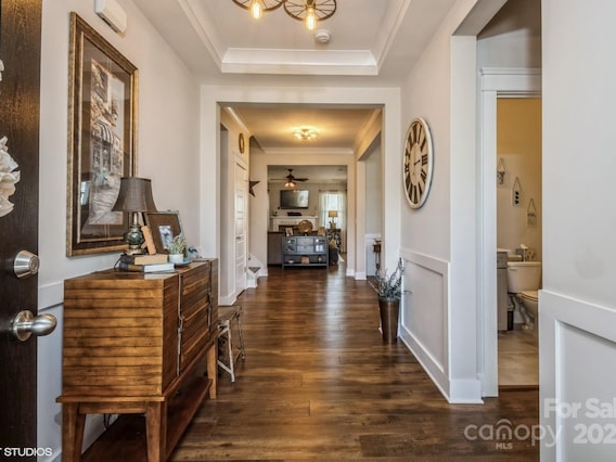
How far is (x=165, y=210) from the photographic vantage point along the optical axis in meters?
2.44

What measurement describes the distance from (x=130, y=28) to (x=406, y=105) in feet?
7.41

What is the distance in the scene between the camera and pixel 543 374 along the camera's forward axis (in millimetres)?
1269

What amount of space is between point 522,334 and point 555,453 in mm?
2478

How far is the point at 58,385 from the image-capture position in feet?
4.86

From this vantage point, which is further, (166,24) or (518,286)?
(518,286)

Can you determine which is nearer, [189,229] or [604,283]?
[604,283]

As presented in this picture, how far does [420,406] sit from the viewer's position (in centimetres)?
206

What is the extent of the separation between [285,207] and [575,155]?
11.2 meters

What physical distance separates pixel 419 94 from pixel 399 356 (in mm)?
2191

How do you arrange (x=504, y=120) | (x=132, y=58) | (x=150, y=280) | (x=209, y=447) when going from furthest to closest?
(x=504, y=120), (x=132, y=58), (x=209, y=447), (x=150, y=280)

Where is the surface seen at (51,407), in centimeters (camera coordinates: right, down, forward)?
(-110, 75, 143)

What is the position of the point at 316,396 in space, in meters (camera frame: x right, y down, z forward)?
(0.05, 1.08, 2.18)

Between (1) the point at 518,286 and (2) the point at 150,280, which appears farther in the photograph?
(1) the point at 518,286

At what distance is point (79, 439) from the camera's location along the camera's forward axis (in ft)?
4.61

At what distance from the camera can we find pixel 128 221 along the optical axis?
6.44 ft

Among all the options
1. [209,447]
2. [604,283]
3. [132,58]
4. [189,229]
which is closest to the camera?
[604,283]

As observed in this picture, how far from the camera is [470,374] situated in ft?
7.06

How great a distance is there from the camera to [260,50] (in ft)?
9.66

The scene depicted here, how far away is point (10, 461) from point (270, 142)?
242 inches

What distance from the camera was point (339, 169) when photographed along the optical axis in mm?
9653

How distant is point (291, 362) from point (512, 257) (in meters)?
2.53

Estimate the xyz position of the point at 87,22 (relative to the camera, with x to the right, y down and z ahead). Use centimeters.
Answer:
(-107, -101, 162)
